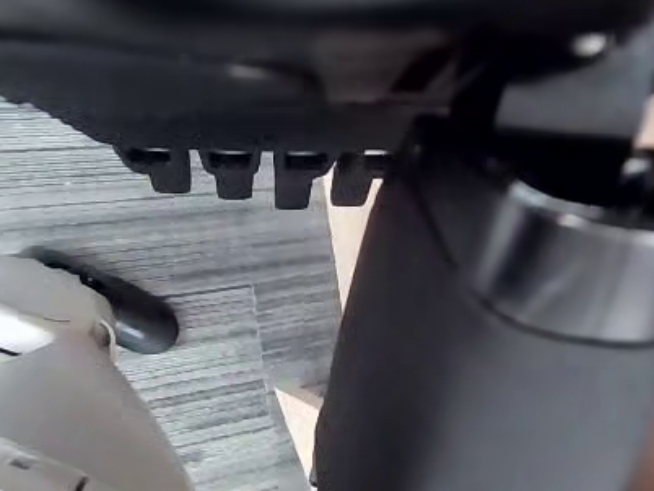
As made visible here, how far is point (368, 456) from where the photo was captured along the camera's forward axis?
62mm

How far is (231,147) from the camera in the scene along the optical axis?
0.080m

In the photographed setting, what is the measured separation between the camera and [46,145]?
51.3 cm

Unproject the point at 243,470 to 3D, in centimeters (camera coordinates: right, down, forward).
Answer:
(-10.3, 27.8, 58.4)

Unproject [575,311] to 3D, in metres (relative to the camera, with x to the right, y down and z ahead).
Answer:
(0.022, 0.006, 0.046)

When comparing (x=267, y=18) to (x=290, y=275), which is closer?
(x=267, y=18)

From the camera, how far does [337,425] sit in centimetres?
7.0

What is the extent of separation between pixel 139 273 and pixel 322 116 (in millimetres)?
534

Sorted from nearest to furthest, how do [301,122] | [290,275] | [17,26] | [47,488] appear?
[17,26] → [301,122] → [47,488] → [290,275]

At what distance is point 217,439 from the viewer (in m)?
0.574

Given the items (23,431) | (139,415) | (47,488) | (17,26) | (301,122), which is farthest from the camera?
(139,415)

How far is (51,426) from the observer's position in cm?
15.2

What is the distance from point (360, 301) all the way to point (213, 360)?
1.792 feet

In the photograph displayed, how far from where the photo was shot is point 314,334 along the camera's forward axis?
626 millimetres

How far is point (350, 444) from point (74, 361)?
210mm

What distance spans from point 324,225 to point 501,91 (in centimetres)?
58.8

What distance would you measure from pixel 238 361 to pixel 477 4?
0.583m

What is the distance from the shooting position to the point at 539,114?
5.0 cm

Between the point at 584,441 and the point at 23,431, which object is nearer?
the point at 584,441

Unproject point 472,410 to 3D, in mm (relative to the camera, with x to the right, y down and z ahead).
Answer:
(15, 17, 51)

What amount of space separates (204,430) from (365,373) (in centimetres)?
56.7

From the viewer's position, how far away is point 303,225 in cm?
62.6

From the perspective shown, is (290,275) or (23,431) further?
(290,275)
